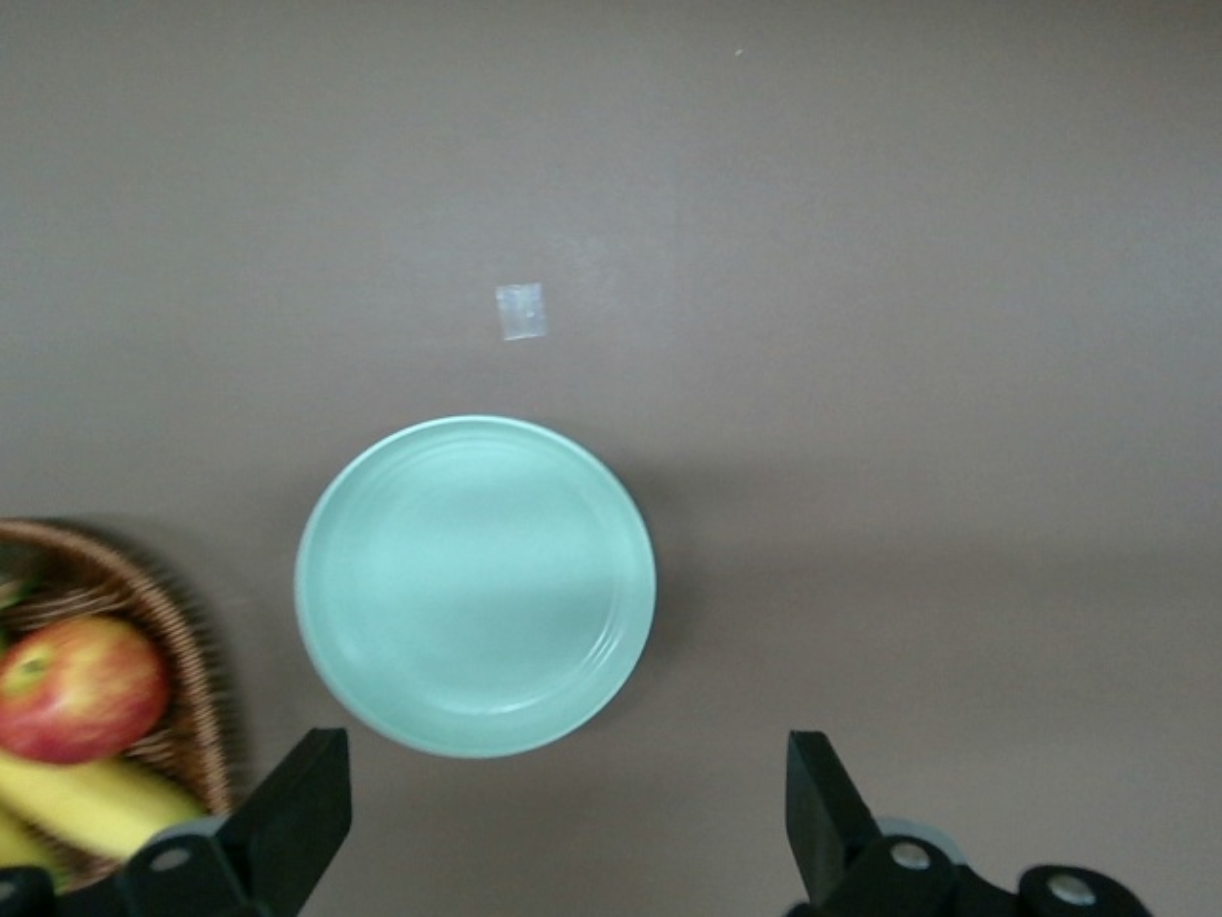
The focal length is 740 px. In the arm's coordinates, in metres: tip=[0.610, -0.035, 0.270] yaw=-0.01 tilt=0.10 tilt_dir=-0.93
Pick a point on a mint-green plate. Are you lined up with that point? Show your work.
Mint-green plate: at (478, 583)
Spot straight below the gripper: (571, 498)
Offset right in the image ≈ -0.056 m
Offset up in the image ≈ -0.048 m
Image right, in the arm's axes = (cos(yaw), sin(yaw)) = (cos(-0.01), sin(-0.01)) = (1.000, -0.010)
Image up, in the arm's axes = (-sin(yaw), cos(yaw)) = (0.010, 1.000)
Move = offset right × image right + offset up × image up = -0.056 × (1.000, -0.010) + (-0.048) × (0.010, 1.000) = (-0.056, -0.047) m
Goal = tip + move = (0.610, -0.035) + (-0.056, -0.047) = (0.554, -0.082) m
Distance to move = √((-0.056)² + (-0.047)²) = 0.073 m
Lined up (within 0.02 m)? 0.073 ≥ 0.02, so no
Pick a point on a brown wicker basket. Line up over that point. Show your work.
Brown wicker basket: at (96, 574)
Spot straight below the gripper: (571, 498)
Offset right in the image ≈ -0.260 m
Offset up in the image ≈ -0.029 m
Image right, in the arm's axes = (cos(yaw), sin(yaw)) = (cos(-0.01), sin(-0.01)) = (1.000, -0.010)
Image up, in the arm's axes = (-sin(yaw), cos(yaw)) = (0.010, 1.000)
Move = offset right × image right + offset up × image up = -0.260 × (1.000, -0.010) + (-0.029) × (0.010, 1.000) = (-0.260, -0.026) m
Goal = tip + move = (0.610, -0.035) + (-0.260, -0.026) = (0.350, -0.061) m
Distance to move = √((-0.260)² + (-0.026)²) = 0.261 m
Lined up before moving (within 0.02 m)? 0.261 ≥ 0.02, so no
